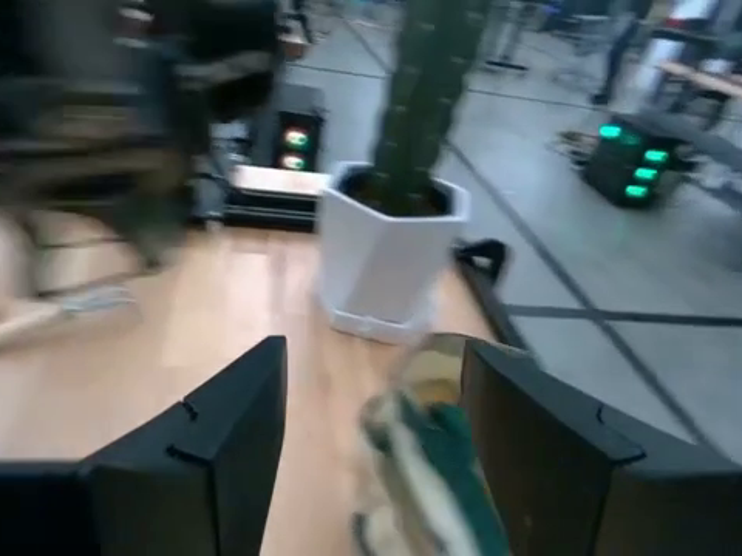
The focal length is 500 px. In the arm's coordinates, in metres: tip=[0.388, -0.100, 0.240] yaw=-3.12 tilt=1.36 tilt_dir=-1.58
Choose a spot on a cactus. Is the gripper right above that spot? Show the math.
Cactus: pixel (444, 25)
Going straight down, the gripper lands: below the image
Offset right in the image: about 0.065 m
Offset up in the image: about 0.335 m
Image right, in the arm's axes = (cos(yaw), sin(yaw)) = (cos(-3.12), sin(-3.12)) = (-1.000, -0.022)
Image up, in the arm's axes = (-sin(yaw), cos(yaw)) = (0.022, -1.000)
Move = offset right * image right + offset up * image up = 0.065 * (-1.000, -0.022) + 0.335 * (0.022, -1.000) = (-0.058, -0.336) m
New position = tip + move = (0.388, -0.100) + (-0.058, -0.336) = (0.330, -0.436) m
Distance to move = sqrt((-0.058)^2 + (-0.336)^2) = 0.341 m
Lined up (within 0.02 m)? 0.341 >= 0.02, so no
